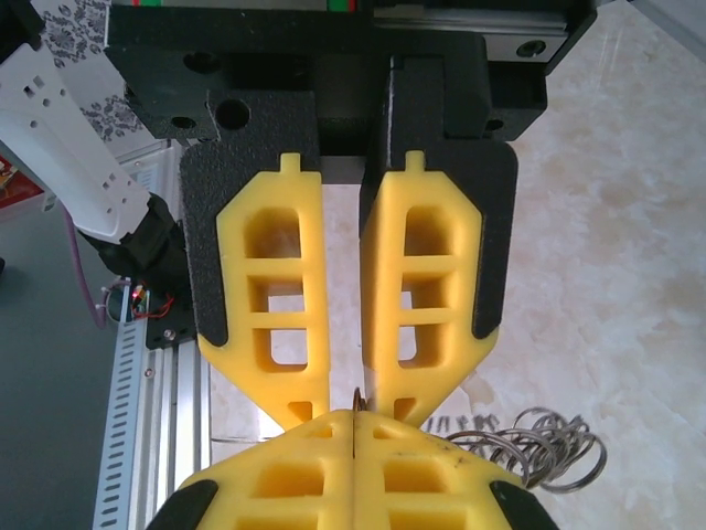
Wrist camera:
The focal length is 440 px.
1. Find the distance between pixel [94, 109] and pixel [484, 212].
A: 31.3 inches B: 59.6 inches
A
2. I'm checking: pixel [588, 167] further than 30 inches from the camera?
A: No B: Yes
A
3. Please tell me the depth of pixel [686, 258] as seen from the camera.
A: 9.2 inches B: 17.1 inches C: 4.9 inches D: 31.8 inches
B
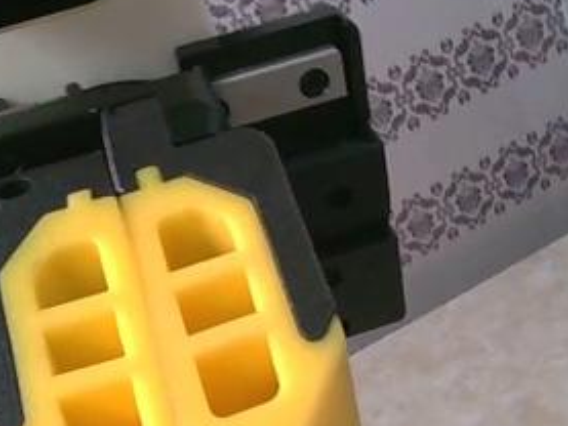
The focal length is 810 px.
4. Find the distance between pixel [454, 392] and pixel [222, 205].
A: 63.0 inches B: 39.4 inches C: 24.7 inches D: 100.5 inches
C
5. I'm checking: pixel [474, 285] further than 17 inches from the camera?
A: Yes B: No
A
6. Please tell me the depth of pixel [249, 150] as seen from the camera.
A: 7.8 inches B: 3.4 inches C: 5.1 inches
C
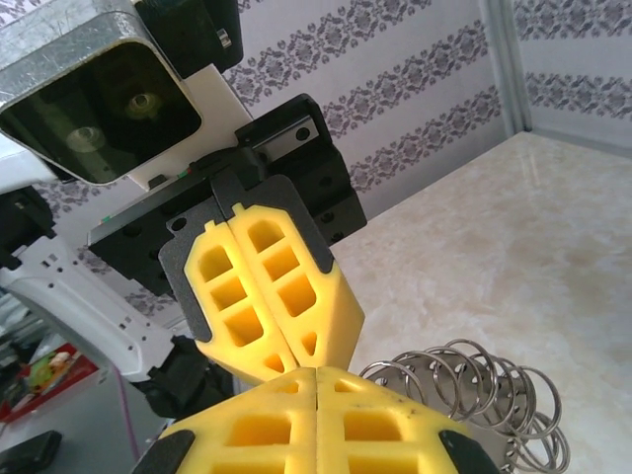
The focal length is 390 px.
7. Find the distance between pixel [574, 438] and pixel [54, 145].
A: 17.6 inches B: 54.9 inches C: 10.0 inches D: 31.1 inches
A
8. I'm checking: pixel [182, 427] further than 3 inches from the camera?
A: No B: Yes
A
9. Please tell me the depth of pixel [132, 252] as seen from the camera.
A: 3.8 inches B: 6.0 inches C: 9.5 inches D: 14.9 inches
B
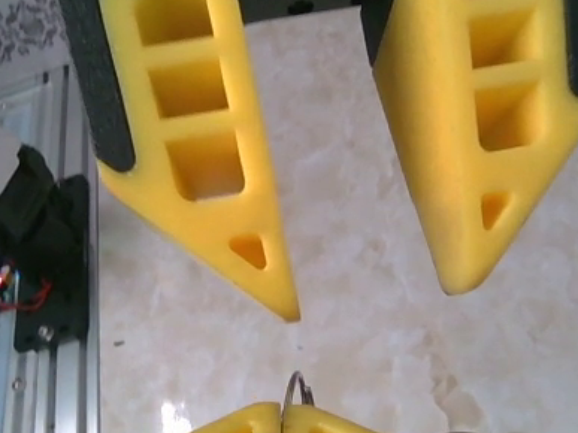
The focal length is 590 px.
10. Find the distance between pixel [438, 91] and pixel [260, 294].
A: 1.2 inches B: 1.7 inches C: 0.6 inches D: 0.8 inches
B
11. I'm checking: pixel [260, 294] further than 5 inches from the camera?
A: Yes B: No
B
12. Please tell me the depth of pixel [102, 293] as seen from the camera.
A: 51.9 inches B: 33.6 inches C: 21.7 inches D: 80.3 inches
C
